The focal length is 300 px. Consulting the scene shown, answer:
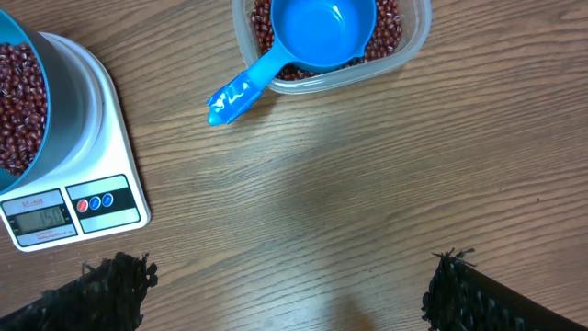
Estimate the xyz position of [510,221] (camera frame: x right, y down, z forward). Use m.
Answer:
(0.242, 0.063, 0.326)

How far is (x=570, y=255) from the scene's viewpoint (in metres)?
0.327

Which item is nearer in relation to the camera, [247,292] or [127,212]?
[127,212]

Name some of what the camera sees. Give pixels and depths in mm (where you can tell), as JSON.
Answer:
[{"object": "small blue scoop", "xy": [317, 32], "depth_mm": 268}, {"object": "scale", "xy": [84, 185], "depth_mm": 313}, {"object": "clear plastic tub", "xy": [413, 28]}]

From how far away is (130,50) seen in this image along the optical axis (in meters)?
0.321

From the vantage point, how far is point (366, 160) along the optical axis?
0.324 metres

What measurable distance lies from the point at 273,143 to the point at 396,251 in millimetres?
182

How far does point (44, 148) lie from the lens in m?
0.230

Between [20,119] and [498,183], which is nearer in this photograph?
[20,119]

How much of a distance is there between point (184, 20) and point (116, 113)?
0.399 feet

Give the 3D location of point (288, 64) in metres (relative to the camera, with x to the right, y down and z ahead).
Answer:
(-0.003, -0.083, 0.248)

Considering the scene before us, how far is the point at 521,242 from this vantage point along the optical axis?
328 mm

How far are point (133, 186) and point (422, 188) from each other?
0.310 m

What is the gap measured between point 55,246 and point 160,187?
0.471 feet

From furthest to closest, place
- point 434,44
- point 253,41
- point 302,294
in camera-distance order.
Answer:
point 302,294
point 434,44
point 253,41

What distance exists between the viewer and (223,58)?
319 mm

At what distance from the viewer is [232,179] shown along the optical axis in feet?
1.081

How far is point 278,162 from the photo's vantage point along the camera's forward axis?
327mm
